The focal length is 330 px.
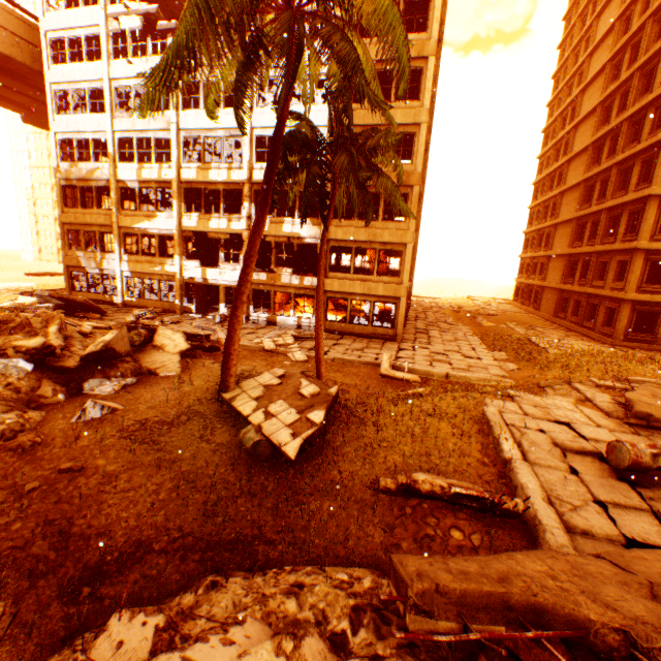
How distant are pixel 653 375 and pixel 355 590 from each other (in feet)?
48.8

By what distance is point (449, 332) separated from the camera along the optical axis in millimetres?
23703

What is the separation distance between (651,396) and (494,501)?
826 cm

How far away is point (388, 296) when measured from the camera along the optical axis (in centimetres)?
1927

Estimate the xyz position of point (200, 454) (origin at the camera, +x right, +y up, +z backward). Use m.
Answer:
(-2.90, -2.78, -7.39)

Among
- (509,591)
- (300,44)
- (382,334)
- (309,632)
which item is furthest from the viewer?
(382,334)

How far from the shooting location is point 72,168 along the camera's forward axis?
23016mm

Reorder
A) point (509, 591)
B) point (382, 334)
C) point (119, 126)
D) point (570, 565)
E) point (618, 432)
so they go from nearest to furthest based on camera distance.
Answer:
1. point (509, 591)
2. point (570, 565)
3. point (618, 432)
4. point (382, 334)
5. point (119, 126)

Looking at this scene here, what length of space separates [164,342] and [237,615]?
401 inches

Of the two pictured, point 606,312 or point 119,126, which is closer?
point 119,126

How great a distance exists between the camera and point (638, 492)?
232 inches

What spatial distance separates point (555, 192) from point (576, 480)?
3752 cm

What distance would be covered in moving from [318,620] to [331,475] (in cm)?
324

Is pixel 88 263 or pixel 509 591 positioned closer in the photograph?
pixel 509 591

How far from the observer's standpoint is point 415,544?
4.95 m

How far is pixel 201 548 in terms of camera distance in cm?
520

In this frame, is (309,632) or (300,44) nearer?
(309,632)

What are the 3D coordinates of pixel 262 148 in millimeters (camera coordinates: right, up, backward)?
(-4874, 13134, -23812)

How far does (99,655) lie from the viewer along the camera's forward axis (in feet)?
11.2

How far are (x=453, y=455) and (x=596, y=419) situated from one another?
4908 millimetres

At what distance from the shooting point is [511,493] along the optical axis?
5.98 meters

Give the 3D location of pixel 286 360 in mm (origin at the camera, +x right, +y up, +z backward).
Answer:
(-1961, -1361, -14766)

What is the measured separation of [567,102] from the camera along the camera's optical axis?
111ft
